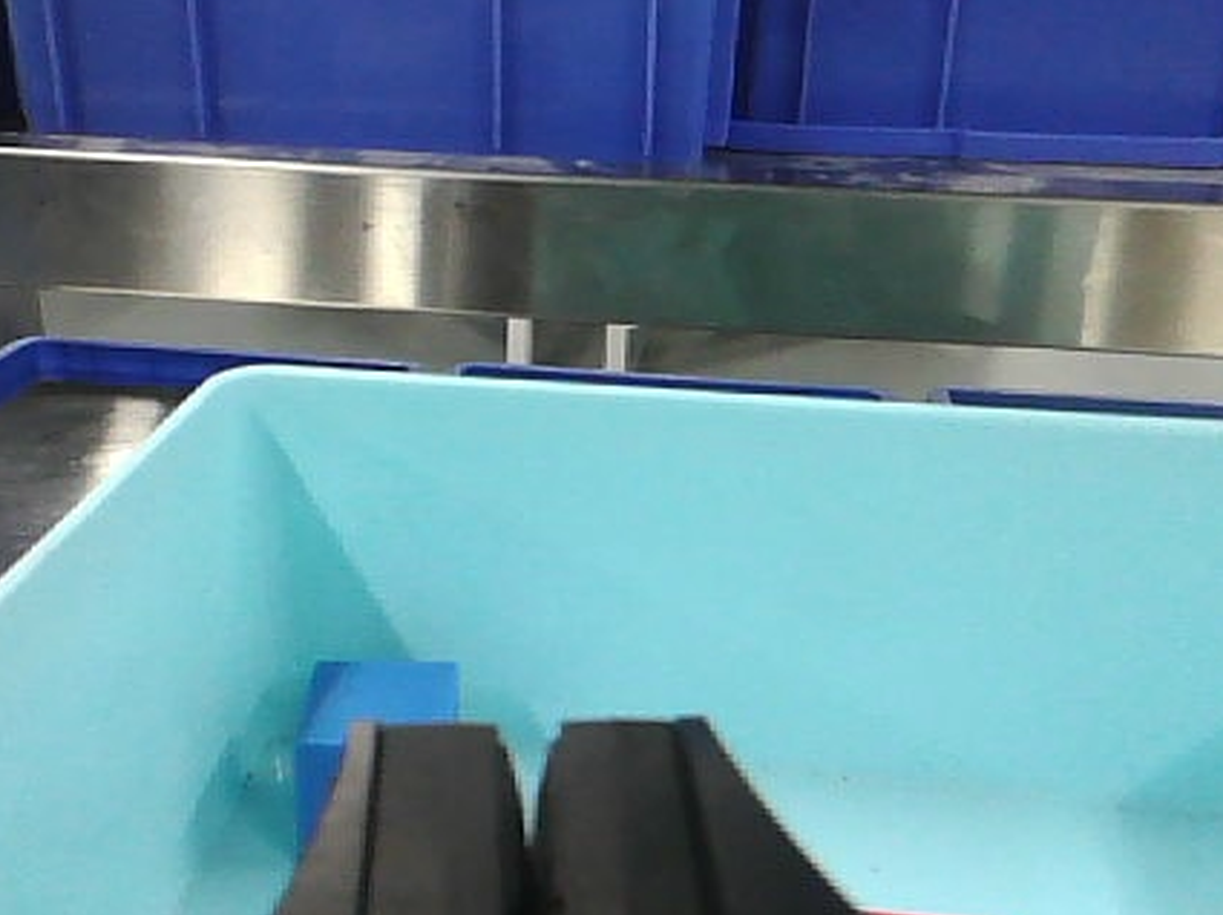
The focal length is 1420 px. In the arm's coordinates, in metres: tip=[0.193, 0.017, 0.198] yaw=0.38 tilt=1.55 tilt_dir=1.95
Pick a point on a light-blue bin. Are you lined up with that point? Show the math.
Light-blue bin: at (38, 740)
Spot straight below the gripper: (526, 783)
Gap right in the picture ≈ -0.088 m
Gap up in the picture ≈ 0.118 m
Picture right, in the arm's axes = (cos(yaw), sin(yaw)) = (cos(0.38), sin(0.38)) = (0.929, 0.371)
Picture up, in the arm's axes = (-sin(yaw), cos(yaw)) = (-0.371, 0.929)
Move = gap right · picture right + gap up · picture up = -0.088 · (0.929, 0.371) + 0.118 · (-0.371, 0.929) = (-0.126, 0.077) m
Target = tip + move = (0.193, 0.017) + (-0.126, 0.077) = (0.067, 0.094) m
Length of the move = √((-0.126)² + 0.077²) = 0.148 m
Lined up (within 0.02 m)? 0.148 ≥ 0.02, so no
